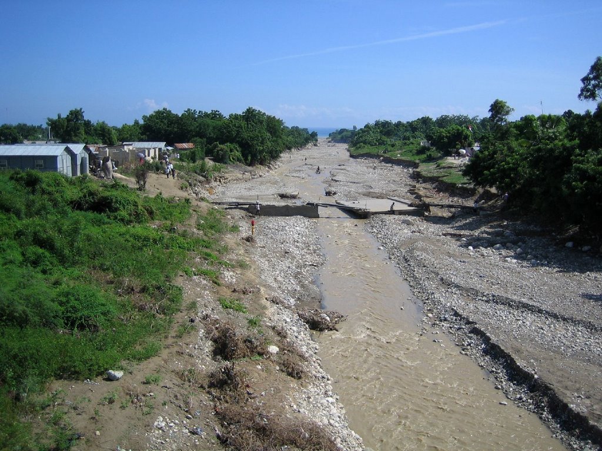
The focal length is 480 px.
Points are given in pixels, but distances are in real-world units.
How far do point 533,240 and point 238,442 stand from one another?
2392 centimetres

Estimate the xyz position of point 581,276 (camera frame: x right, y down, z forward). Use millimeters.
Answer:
(12724, 2332, 21797)

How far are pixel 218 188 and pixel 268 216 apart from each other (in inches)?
663

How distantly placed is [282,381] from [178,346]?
3.00 m

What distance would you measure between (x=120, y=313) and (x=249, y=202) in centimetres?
2823

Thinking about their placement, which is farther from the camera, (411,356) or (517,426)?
(411,356)

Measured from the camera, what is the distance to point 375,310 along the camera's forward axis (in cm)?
2038

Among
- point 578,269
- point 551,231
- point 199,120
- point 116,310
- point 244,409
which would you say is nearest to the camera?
point 244,409

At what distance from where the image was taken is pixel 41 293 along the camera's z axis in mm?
12406

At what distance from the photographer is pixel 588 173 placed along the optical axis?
24.0m

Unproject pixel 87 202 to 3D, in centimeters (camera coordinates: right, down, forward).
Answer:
(-1094, -119, 2461)

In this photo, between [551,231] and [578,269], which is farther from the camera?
[551,231]

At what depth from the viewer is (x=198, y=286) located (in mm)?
18000

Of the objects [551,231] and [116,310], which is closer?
[116,310]

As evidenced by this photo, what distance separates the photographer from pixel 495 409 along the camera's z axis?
1334 cm

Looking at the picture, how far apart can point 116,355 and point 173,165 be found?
42.7m

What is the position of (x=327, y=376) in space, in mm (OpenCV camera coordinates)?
(812, 4576, 14594)

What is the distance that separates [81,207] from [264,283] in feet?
34.8

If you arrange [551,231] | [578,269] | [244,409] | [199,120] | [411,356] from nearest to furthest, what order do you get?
[244,409], [411,356], [578,269], [551,231], [199,120]

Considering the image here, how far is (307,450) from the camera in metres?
10.3

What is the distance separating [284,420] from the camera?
11.0 metres

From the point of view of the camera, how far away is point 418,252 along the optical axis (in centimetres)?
2811

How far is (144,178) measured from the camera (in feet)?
118
